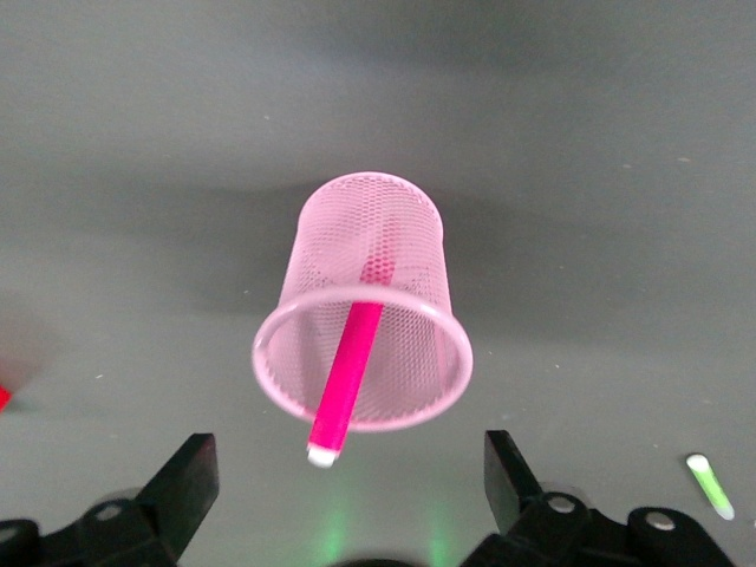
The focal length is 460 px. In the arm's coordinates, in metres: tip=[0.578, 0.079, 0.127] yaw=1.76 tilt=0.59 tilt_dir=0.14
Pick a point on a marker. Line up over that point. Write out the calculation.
Marker: at (699, 466)
Spot straight below the gripper: (362, 345)
Error right in the image ≈ 0.291 m
Error up in the image ≈ -0.235 m
Image right, in the arm's axes = (cos(yaw), sin(yaw)) = (cos(1.76), sin(1.76)) = (-0.188, 0.982)
Image up, in the arm's axes = (-sin(yaw), cos(yaw)) = (-0.982, -0.188)
Move = error right × image right + error up × image up = 0.291 × (-0.188, 0.982) + (-0.235) × (-0.982, -0.188) = (0.176, 0.330) m
New position = tip + move = (0.578, 0.079) + (0.176, 0.330) = (0.754, 0.409) m
Distance to move = √(0.176² + 0.330²) = 0.374 m
Lined up before moving (within 0.02 m)? 0.374 ≥ 0.02, so no
